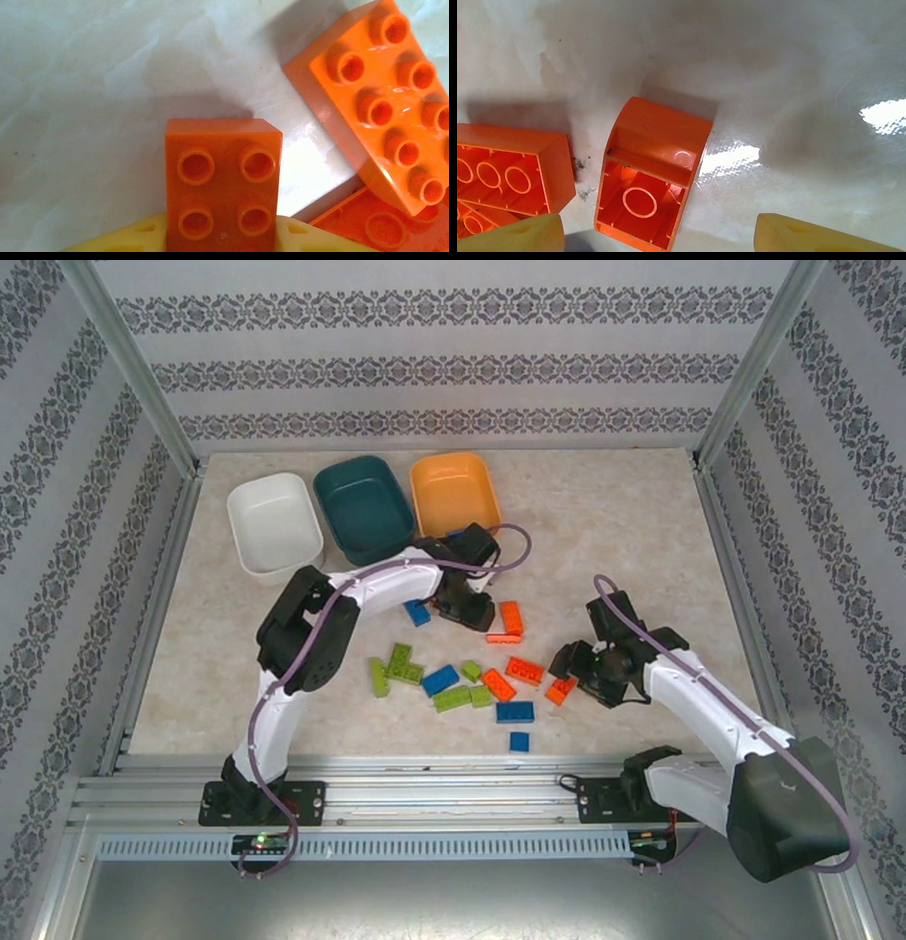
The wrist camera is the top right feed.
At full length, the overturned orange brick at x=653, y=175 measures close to 57mm.
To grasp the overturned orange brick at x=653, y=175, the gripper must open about 31mm.
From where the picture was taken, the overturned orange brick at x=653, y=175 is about 102mm away.
